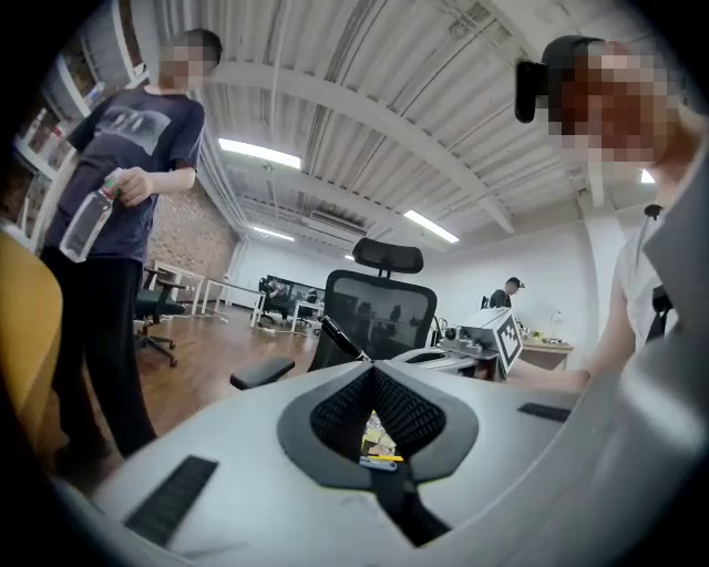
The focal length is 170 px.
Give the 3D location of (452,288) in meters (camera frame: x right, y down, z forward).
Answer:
(2.003, 0.249, 3.642)

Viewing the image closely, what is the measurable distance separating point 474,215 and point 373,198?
2025mm

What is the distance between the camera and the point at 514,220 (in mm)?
2533

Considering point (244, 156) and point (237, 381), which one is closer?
point (237, 381)

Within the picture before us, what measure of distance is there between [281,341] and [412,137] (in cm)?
339.3

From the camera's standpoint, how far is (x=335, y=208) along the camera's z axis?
143.37 inches

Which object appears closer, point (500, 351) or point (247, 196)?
point (500, 351)

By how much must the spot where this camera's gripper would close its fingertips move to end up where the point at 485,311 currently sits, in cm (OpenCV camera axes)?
(18.6, 0.2, 12.7)

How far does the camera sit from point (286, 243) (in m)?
4.564

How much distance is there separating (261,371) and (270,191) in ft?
12.745

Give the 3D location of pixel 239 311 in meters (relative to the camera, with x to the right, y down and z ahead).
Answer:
(-3.352, 0.905, 3.804)

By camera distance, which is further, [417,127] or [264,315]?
[264,315]

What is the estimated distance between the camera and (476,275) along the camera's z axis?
3218mm

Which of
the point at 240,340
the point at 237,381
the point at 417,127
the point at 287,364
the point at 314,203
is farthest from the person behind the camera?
the point at 314,203

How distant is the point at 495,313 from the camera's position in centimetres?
20.7

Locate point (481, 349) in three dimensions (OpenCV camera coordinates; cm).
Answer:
(14.4, 9.0, 17.7)

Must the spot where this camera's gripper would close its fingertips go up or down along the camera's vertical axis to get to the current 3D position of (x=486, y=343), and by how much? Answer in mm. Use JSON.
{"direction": "down", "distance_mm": 33}

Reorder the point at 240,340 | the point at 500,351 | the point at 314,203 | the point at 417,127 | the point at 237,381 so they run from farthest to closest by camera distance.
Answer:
the point at 314,203 → the point at 240,340 → the point at 417,127 → the point at 237,381 → the point at 500,351

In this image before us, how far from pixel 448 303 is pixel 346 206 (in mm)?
3059

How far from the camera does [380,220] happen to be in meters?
3.356

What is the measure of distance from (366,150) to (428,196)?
1358mm

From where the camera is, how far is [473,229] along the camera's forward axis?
333.3 centimetres

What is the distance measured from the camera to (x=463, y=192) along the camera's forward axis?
2385 millimetres

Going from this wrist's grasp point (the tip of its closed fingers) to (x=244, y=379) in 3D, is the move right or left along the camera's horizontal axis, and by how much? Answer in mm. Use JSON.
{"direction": "left", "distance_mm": 257}

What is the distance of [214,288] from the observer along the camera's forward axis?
346.5 centimetres

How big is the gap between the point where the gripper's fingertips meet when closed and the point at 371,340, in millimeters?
601

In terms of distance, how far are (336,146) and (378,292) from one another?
2395 millimetres
